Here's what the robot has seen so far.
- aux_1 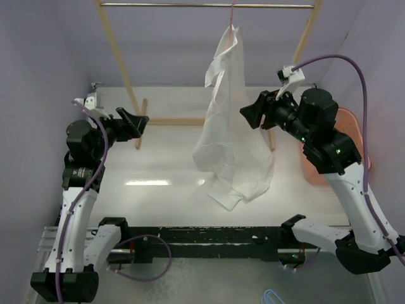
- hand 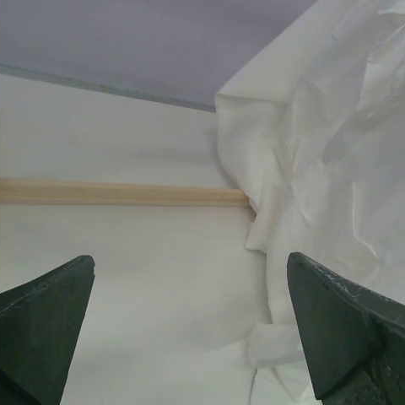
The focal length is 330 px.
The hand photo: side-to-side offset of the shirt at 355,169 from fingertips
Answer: 186 mm to the right
